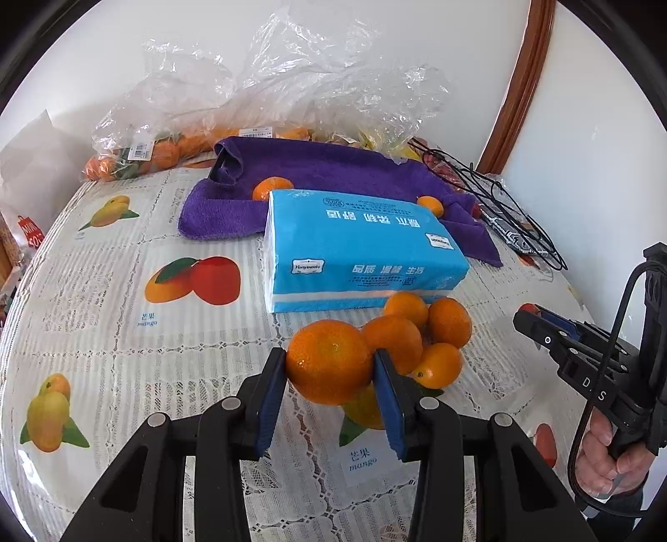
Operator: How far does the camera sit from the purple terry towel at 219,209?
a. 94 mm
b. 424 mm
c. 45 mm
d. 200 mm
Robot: d
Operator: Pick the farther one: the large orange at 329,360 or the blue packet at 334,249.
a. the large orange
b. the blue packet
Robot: b
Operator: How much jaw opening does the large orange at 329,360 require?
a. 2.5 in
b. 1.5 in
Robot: b
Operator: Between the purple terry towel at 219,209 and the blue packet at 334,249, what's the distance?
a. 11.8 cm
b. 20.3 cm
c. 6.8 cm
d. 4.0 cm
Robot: a
